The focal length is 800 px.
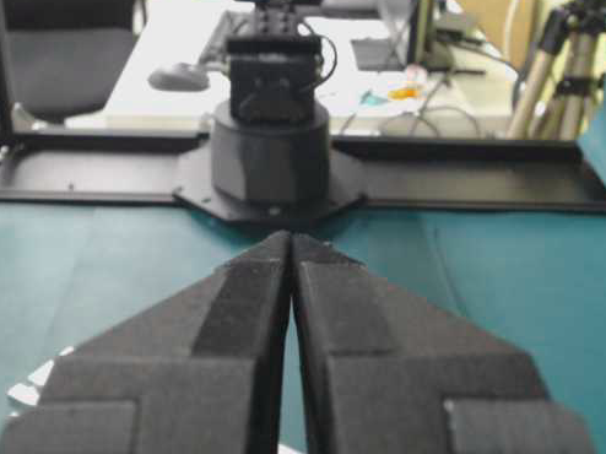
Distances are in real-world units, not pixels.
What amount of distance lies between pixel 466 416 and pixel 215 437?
25 mm

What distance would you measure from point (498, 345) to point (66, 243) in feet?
2.299

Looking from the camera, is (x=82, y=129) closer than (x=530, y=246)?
No

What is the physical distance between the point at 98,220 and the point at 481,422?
74.6 centimetres

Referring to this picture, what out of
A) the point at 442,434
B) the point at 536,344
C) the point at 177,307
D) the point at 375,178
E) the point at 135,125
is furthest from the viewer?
the point at 135,125

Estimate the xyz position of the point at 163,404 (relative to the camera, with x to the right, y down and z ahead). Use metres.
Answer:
(-0.014, 0.018, 0.080)

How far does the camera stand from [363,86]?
1.256 metres

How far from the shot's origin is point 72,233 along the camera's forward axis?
2.512 ft

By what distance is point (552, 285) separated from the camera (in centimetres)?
72.4

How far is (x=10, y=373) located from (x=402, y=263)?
35.5cm

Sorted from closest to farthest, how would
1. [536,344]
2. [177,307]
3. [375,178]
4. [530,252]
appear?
1. [177,307]
2. [536,344]
3. [530,252]
4. [375,178]

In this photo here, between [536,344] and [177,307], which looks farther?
[536,344]

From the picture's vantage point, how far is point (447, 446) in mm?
79

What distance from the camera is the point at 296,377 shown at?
0.595 m

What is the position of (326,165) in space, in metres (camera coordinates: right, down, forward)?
(0.024, -0.063, 0.818)

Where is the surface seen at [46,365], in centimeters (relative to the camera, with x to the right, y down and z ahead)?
(-18.5, 10.0, 57.1)

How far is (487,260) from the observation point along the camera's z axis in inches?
29.72

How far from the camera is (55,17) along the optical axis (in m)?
2.045

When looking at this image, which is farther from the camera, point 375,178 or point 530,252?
point 375,178

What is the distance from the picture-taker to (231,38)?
0.761 metres

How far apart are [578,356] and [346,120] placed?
578 millimetres

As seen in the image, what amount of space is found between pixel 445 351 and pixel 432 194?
0.787 m

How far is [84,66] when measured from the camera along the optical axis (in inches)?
73.53
